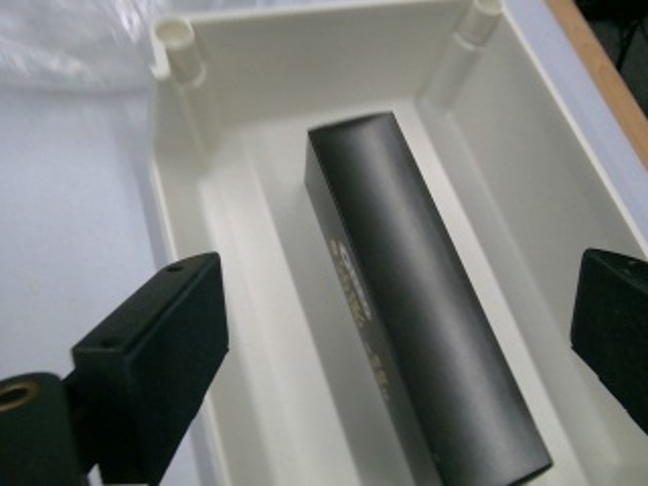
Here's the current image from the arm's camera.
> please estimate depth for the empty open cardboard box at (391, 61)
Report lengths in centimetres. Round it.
Not in the image
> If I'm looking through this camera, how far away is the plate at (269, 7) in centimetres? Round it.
Not visible
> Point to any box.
(420, 304)
